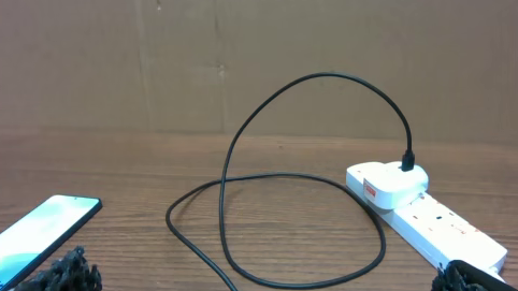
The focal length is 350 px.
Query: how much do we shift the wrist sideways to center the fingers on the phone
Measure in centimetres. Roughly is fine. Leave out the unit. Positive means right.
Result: -27
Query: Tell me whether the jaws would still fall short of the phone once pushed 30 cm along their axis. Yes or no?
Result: No
